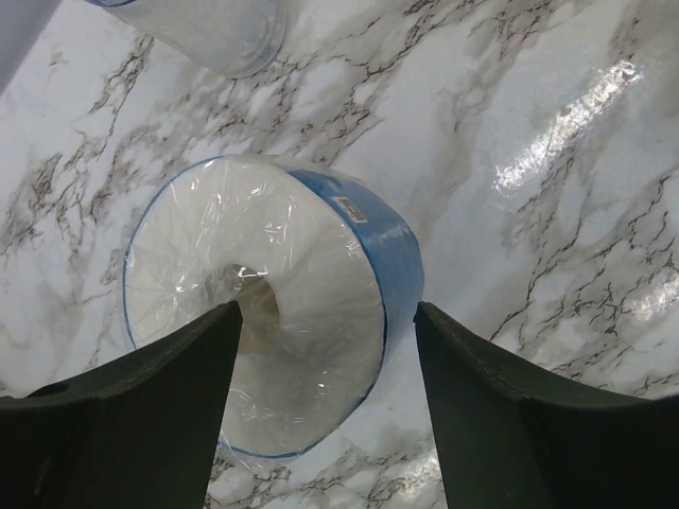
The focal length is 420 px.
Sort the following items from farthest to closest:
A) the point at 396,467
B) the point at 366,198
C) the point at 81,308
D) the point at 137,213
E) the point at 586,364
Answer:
the point at 81,308, the point at 137,213, the point at 396,467, the point at 586,364, the point at 366,198

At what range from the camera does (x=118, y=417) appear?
0.07 meters

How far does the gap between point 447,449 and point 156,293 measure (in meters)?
0.11

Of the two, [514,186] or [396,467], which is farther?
[396,467]

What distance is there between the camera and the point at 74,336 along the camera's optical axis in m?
0.32

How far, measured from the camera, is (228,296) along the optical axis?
0.484 feet

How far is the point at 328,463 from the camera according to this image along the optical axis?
262mm

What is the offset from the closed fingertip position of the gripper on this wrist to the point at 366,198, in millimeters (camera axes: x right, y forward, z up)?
(17, 30, 45)

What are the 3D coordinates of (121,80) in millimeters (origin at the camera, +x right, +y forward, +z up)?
(-153, 284, 124)

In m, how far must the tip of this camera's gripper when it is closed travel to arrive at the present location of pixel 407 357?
0.11

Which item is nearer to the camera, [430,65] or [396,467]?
[430,65]

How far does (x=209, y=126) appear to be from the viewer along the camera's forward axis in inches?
10.51

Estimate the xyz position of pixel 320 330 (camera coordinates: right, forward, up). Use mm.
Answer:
(-7, 140, -24)

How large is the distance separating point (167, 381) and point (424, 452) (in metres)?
0.20

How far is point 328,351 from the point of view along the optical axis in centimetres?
14.0

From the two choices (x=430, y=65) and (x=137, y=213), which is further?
(x=137, y=213)

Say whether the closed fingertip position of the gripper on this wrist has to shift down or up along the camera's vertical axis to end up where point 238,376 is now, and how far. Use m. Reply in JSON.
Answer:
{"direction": "down", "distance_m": 0.024}

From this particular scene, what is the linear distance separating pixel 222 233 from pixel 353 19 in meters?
0.16

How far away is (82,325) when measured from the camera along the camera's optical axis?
31.3 cm

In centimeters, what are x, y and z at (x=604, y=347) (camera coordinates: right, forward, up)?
(13.4, 21.1, -4.5)

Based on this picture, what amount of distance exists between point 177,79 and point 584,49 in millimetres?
238

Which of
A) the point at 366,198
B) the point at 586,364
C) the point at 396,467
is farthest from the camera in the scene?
the point at 396,467

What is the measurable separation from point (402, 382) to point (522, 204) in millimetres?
120

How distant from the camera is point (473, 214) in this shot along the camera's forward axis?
0.22 meters

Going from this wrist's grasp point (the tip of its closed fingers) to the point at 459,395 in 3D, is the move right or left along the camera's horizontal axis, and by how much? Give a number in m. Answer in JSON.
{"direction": "right", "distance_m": 0.033}

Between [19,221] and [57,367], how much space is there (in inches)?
4.69

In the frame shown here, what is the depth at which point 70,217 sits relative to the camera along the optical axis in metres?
0.31
